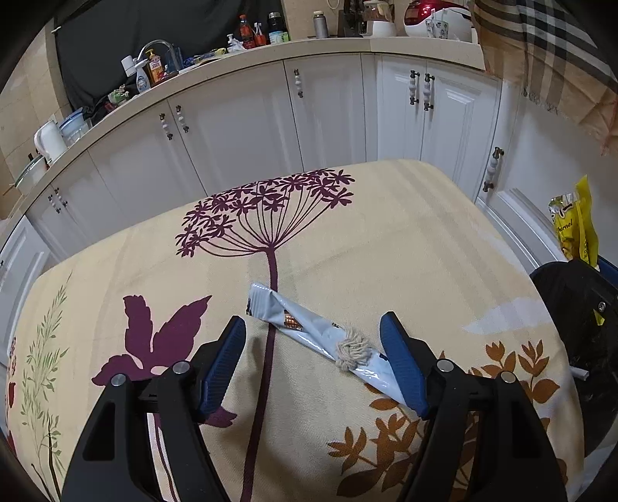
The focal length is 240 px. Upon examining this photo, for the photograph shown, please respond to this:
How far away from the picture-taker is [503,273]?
0.123m

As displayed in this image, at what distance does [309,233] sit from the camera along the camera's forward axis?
6.75 inches

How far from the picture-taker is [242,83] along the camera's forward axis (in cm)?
63.3

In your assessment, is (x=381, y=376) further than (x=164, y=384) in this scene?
Yes

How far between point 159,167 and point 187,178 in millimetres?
137

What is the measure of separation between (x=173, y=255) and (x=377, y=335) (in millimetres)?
174

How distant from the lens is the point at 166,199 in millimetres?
878

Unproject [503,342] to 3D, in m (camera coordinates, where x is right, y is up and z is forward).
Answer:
(0.110, -0.048, 0.096)

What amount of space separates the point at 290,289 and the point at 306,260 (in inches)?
0.94

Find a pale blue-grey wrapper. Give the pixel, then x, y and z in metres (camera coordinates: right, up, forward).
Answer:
(305,328), at (-0.003, -0.035, 0.115)

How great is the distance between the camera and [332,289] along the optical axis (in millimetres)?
139

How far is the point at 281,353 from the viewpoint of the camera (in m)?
0.119

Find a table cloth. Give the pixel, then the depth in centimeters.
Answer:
[386, 239], 15.7 centimeters

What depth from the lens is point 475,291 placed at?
0.120 metres

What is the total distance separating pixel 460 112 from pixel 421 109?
0.170 metres

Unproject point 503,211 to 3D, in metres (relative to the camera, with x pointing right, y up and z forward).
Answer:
(0.445, 0.112, 0.409)

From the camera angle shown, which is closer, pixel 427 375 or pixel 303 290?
pixel 427 375

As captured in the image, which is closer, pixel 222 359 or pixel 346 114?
pixel 222 359

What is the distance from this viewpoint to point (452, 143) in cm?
50.3
